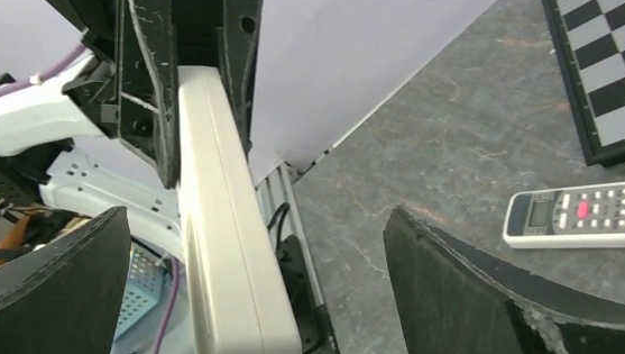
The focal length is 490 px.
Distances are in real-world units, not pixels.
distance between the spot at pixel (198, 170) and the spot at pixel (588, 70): 47.1 cm
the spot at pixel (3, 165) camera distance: 48.3 cm
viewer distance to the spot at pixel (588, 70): 49.4 cm
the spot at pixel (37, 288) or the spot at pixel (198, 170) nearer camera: the spot at pixel (37, 288)
